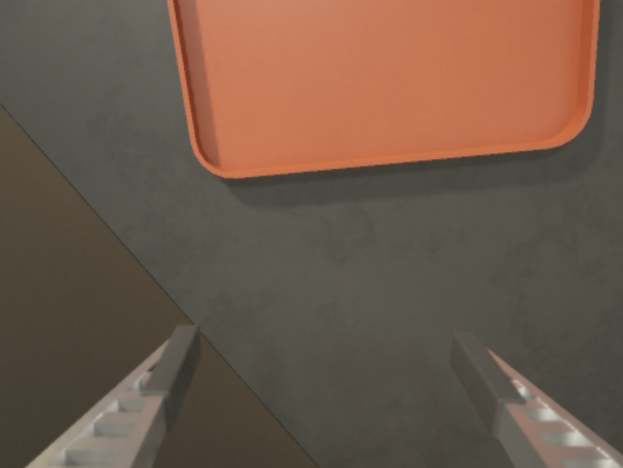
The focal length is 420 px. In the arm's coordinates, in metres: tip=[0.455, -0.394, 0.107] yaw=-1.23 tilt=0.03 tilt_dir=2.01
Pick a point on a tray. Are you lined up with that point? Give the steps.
Tray: pixel (387, 24)
Going straight down, the gripper lands at: (320, 238)
Error right in the image ≈ 0.026 m
Error up in the image ≈ 0.102 m
Image right, in the arm's axes = (cos(yaw), sin(yaw)) = (cos(-1.23), sin(-1.23)) = (0.334, -0.942)
Image up, in the arm's axes = (-sin(yaw), cos(yaw)) = (0.942, 0.334)
Move = error right * image right + error up * image up = 0.026 * (0.334, -0.942) + 0.102 * (0.942, 0.334) = (0.105, 0.010) m
Goal = tip + move = (0.455, -0.394) + (0.105, 0.010) = (0.560, -0.384) m
Distance to move = sqrt(0.105^2 + 0.010^2) = 0.105 m
Lined up (within 0.02 m)? 0.105 >= 0.02, so no
